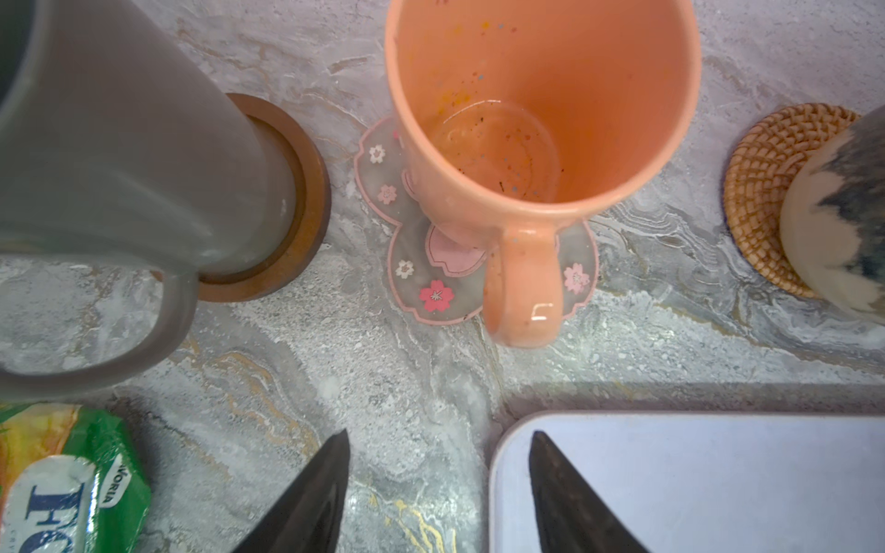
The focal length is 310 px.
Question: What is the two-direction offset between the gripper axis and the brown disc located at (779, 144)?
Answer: right: 19.8cm and up: 6.8cm

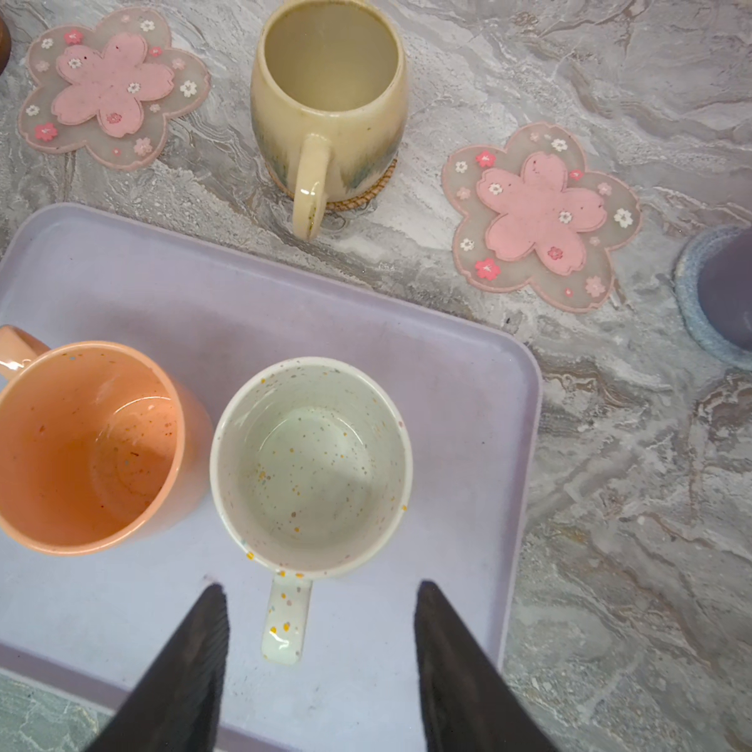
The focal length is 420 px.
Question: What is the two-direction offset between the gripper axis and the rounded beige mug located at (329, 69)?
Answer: right: 0.6cm and up: 12.9cm

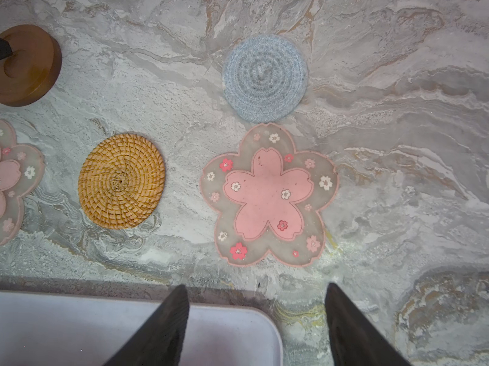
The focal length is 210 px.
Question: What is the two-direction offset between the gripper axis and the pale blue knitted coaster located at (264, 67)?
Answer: right: 1.1cm and up: 9.0cm

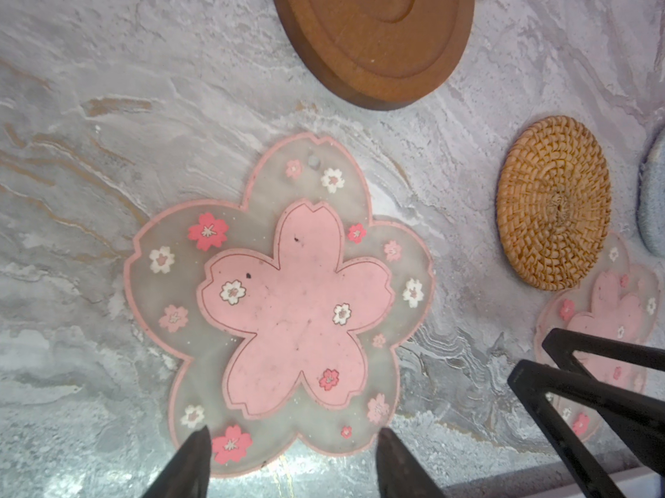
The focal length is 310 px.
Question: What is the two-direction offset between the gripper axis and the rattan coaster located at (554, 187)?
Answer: right: 17.3cm and up: 4.1cm

